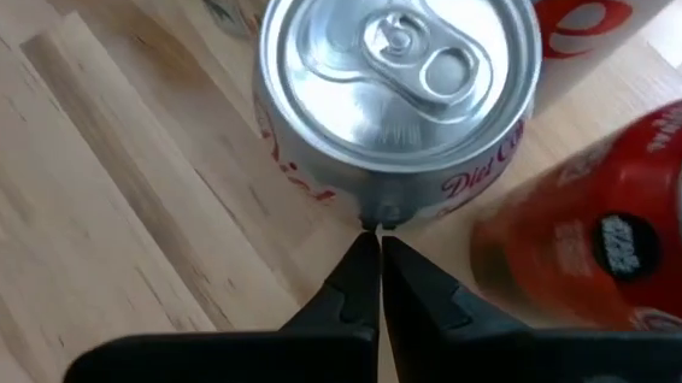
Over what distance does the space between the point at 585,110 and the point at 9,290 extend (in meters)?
0.370

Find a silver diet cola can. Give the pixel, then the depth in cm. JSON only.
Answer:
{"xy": [398, 80], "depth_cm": 9.0}

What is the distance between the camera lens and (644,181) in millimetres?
80

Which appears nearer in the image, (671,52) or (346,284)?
(346,284)

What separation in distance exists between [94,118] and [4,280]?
0.359 ft

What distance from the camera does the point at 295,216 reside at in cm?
23.7

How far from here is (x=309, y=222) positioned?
236 millimetres

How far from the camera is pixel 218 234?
237mm

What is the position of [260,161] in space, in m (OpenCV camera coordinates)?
(-0.050, -0.019, 0.245)

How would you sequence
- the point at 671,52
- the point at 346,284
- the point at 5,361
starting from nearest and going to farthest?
the point at 346,284
the point at 5,361
the point at 671,52

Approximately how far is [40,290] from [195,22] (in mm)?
195

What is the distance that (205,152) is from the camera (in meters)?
0.247

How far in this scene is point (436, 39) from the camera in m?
0.091

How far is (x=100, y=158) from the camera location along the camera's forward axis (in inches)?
9.82

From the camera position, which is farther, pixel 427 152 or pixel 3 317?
pixel 3 317

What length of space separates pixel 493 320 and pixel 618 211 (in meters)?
0.048

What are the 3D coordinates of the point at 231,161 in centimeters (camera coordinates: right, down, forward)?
(-6.8, -1.9, 24.5)

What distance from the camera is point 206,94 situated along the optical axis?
25.5 cm
